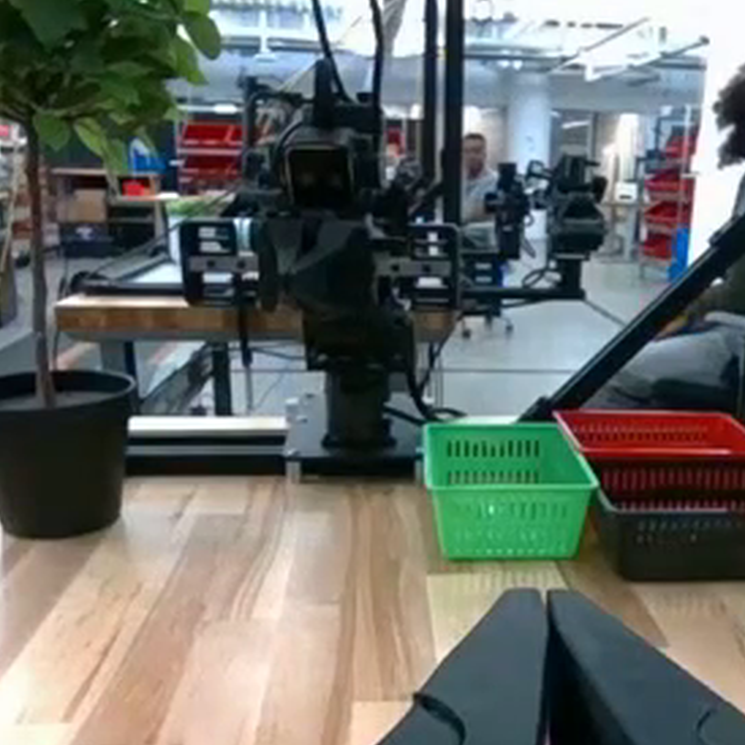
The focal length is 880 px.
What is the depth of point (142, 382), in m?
1.978
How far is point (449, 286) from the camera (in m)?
0.613
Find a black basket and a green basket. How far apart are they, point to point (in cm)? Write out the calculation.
Black basket: at (697, 542), depth ≈ 57.9 cm
Green basket: at (509, 515), depth ≈ 60.4 cm
Difference in the image plane ≈ 12.4 cm
Depth difference = 60.4 - 57.9 = 2.5 cm
Total distance = √(difference in the image plane² + depth difference²) = √(12.4² + 2.5²) = 12.6 cm
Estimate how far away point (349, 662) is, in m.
0.485
